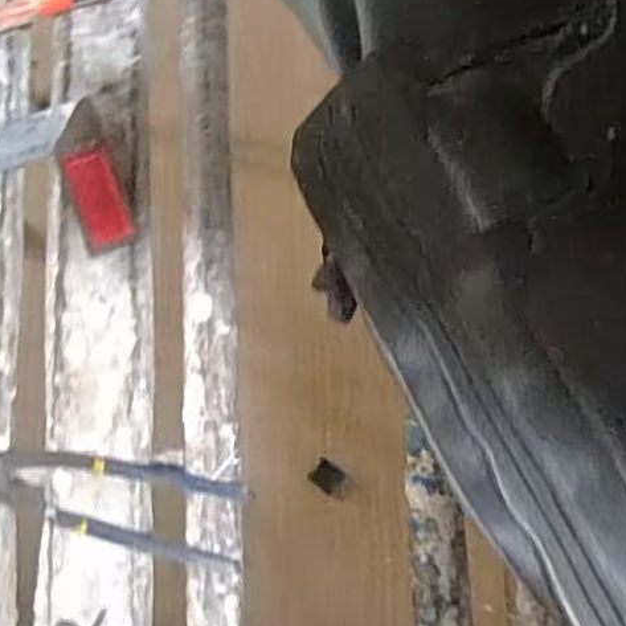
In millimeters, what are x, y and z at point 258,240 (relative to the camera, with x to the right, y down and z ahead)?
(-156, -207, 2200)

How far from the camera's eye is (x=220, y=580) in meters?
0.57

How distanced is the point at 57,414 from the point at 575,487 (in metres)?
0.46

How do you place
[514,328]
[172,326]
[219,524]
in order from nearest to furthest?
[514,328] → [219,524] → [172,326]

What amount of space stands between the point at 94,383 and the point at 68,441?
0.05 m

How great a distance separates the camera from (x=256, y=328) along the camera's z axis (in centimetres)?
220.6

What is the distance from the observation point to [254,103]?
220.5 centimetres

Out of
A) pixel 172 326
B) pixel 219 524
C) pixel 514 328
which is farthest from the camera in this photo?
pixel 172 326

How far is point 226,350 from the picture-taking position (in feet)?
1.94

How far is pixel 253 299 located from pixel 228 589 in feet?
5.44

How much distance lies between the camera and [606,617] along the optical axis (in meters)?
0.18

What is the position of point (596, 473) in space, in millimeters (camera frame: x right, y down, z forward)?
(59, 33, 177)

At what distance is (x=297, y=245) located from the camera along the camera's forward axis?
2.25 m

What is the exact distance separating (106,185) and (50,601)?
0.992 ft

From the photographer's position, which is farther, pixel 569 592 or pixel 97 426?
pixel 97 426

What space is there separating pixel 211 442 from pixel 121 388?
78mm

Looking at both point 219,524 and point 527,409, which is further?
point 219,524

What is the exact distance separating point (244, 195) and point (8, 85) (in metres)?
1.60

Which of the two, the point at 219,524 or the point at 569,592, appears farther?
the point at 219,524

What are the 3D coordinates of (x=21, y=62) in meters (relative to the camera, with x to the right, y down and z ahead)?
(-0.237, -0.204, 0.605)

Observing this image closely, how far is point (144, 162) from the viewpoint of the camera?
609 millimetres

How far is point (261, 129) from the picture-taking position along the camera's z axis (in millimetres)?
2250

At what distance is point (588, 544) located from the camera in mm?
180
